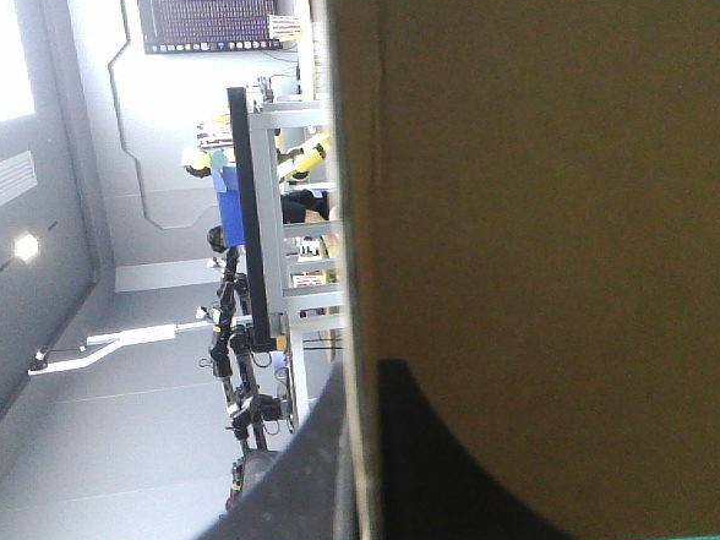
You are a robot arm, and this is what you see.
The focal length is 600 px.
In this image, the depth of point (x=281, y=112) is roughly 7 feet.
The picture puts point (x=82, y=514) at a depth of 12 feet.
Between point (x=26, y=108) and point (x=82, y=514), the distance is 10 feet.
Of point (x=26, y=108) and point (x=150, y=472), the one sitting further away is point (x=26, y=108).
In this image, the depth of point (x=36, y=450) is roughly 14 feet.
From the lens, point (x=23, y=405) is about 15 feet away.
